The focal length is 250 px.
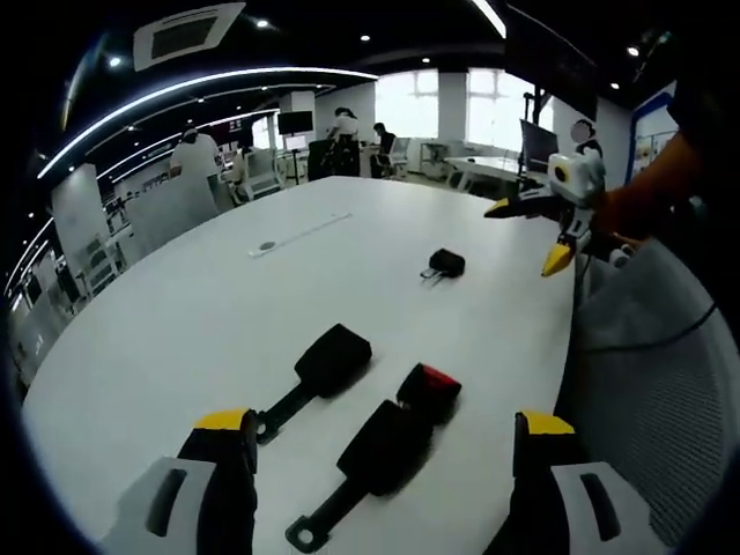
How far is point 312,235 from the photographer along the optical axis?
0.544 metres

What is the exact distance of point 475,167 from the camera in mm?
1924

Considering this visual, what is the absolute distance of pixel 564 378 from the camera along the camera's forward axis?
0.763 ft

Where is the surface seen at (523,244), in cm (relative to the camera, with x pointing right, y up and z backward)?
(33.0, 11.9, -49.1)

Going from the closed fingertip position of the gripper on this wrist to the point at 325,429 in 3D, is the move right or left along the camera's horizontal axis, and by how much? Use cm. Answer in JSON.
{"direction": "left", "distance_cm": 5.5}

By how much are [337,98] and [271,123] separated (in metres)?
1.878

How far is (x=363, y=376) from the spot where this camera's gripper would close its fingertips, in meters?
0.139

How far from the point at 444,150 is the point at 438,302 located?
4825 millimetres

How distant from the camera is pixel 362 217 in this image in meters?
0.621

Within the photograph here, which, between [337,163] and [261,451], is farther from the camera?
[337,163]

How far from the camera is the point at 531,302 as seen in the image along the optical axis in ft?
1.091

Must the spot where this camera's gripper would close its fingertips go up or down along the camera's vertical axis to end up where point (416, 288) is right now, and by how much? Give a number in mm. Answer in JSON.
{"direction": "up", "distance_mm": 70}

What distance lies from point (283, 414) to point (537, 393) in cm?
26.8

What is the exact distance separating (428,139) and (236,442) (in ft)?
18.069

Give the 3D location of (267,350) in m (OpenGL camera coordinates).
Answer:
(-0.141, -0.069, -0.277)

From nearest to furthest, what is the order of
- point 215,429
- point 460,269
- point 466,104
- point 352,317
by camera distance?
1. point 215,429
2. point 352,317
3. point 460,269
4. point 466,104

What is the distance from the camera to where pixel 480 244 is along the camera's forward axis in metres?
0.485

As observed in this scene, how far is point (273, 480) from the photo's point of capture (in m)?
0.156

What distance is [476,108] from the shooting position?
11.421 feet

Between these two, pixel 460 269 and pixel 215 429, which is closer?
pixel 215 429

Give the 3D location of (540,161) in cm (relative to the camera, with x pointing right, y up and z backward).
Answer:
(67.9, 57.2, -76.2)

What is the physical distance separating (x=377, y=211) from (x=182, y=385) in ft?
2.019

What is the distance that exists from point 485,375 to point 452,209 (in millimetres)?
552

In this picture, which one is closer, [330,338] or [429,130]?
[330,338]

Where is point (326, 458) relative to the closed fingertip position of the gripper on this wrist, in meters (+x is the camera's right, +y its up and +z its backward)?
(-0.051, -0.085, -0.063)

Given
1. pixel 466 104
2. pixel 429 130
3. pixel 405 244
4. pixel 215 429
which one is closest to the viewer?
pixel 215 429

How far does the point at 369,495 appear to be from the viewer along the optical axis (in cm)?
15.2
